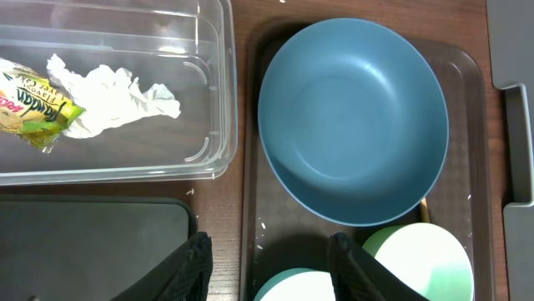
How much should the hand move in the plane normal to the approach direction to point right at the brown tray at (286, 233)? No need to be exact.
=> To center the brown tray at (286, 233) on the tool axis, the gripper moves 2 centimetres to the right and 13 centimetres down.
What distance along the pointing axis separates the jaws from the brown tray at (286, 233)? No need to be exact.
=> Looks like 15 centimetres.
